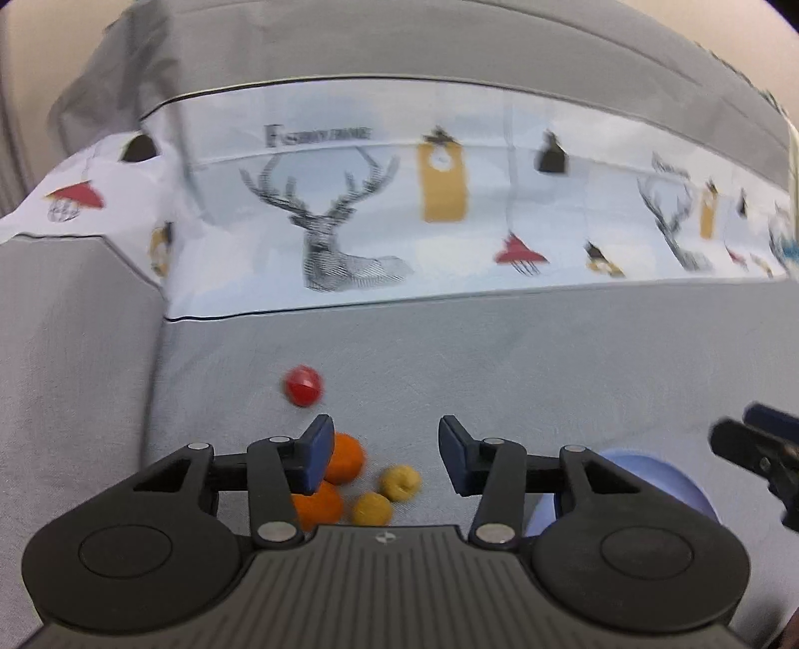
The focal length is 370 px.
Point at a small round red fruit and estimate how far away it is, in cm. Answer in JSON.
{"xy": [302, 384], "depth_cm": 29.5}
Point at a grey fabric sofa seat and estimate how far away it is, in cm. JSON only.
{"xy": [500, 359], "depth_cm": 35.4}
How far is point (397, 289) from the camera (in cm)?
42.3
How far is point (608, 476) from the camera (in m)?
0.075
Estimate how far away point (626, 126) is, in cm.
44.8
